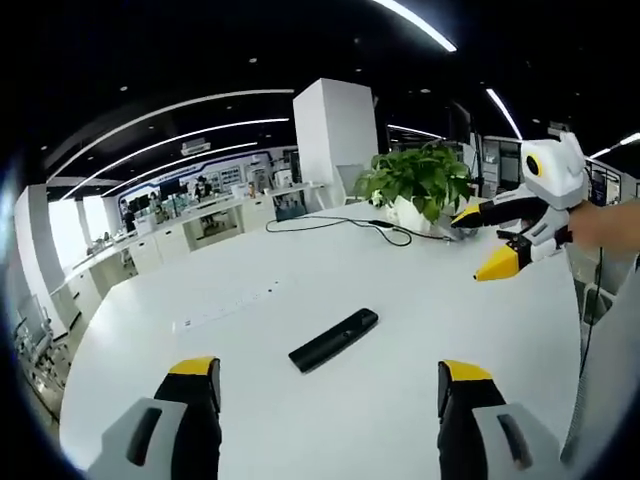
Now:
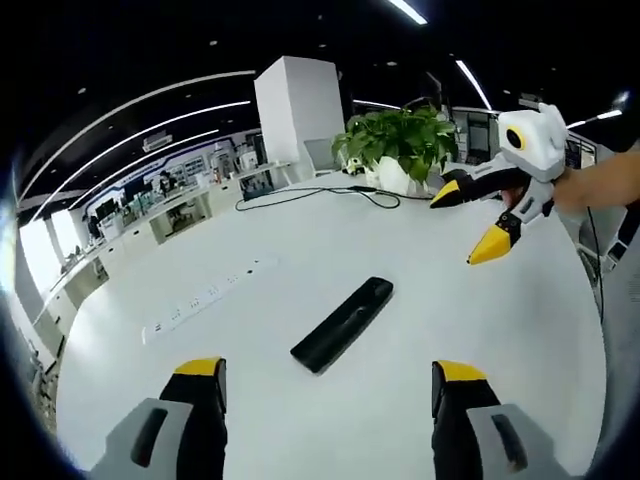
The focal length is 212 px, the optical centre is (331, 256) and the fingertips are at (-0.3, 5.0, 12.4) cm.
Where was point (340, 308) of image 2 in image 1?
[332, 329]
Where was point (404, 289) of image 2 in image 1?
[389, 321]
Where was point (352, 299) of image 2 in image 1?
[344, 323]
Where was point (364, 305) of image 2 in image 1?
[350, 330]
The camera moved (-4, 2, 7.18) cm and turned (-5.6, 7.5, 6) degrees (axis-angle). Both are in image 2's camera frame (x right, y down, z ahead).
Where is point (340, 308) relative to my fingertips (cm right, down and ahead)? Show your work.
In image 1: (332, 329)
Lens distortion: small
Without the rotation = (332, 329) rotated by (5.6, -7.5, -6) degrees = (311, 308)
Shift in x = 311 - 340 = -29 px
Pixels from centre = 311 - 331 = -20 px
Depth = (focal length * move right - pixels from centre * move ahead) / shift = (212 * (-4) - (-20) * 7.18) / (-29) = (-848 - (-143.6)) / (-29) = -704.4 / (-29) = 24.3 cm
Right of the camera = (x - centre x) * depth / focal length = (340 - 331) * 24.3 / 212 = 1.0 cm
Down from the camera = (y - centre y) * depth / focal length = (308 - 256) * 24.3 / 212 = 6.0 cm
Offset = (right, down, depth) - fingertips = (1.0, 6.0, 24.3) - (-0.3, 5.0, 12.4) = (1.3, 1.0, 11.9) cm
Between the fingers? no
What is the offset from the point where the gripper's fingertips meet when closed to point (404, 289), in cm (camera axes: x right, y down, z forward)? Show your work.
In image 1: (389, 321)
Lens distortion: small
Without the rotation = (389, 321) rotated by (5.6, -7.5, -6) degrees = (364, 293)
Shift in x = 364 - 404 = -40 px
Pixels from centre = 364 - 331 = 33 px
Depth = (focal length * move right - pixels from centre * move ahead) / shift = (212 * (-4) - 33 * 7.18) / (-40) = (-848 - 236.94) / (-40) = -1084.94 / (-40) = 27.1 cm
Right of the camera: about 9.7 cm
Down from the camera: about 4.4 cm
Offset = (right, down, depth) - fingertips = (9.7, 4.4, 27.1) - (-0.3, 5.0, 12.4) = (10.0, -0.6, 14.7) cm
Between the fingers? no
